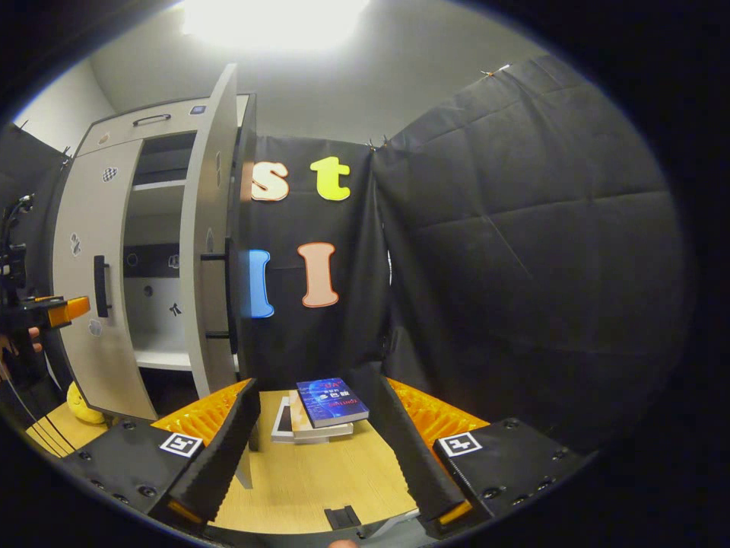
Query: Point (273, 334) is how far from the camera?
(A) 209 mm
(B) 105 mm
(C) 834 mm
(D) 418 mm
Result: (D) 418 mm
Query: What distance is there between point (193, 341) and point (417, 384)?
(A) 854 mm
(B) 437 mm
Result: (B) 437 mm
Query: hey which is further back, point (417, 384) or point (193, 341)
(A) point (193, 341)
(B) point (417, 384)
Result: (B) point (417, 384)
